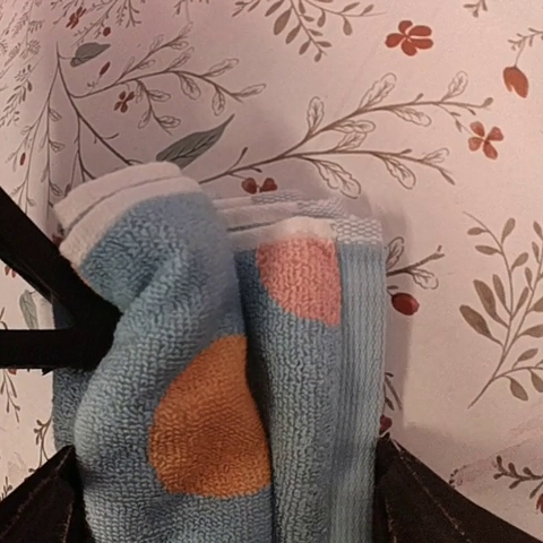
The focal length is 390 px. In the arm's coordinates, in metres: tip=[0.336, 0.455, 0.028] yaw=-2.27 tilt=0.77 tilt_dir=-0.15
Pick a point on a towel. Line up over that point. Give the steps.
Towel: at (165, 424)
Spot straight below the gripper: (228, 466)
Offset right in the picture ≈ -0.001 m
Offset up in the picture ≈ 0.016 m
Picture right, in the arm's axes = (cos(yaw), sin(yaw)) = (cos(-2.27), sin(-2.27)) = (-0.644, -0.765)
Picture up, in the arm's axes = (-sin(yaw), cos(yaw)) = (0.765, -0.644)
Move = offset right · picture right + offset up · picture up = -0.001 · (-0.644, -0.765) + 0.016 · (0.765, -0.644) = (0.013, -0.010) m
Goal = tip + move = (0.336, 0.455) + (0.013, -0.010) = (0.349, 0.445) m
Distance to move = √(0.013² + (-0.010)²) = 0.016 m
Lined up before the move (within 0.02 m)? 0.016 < 0.02, so yes
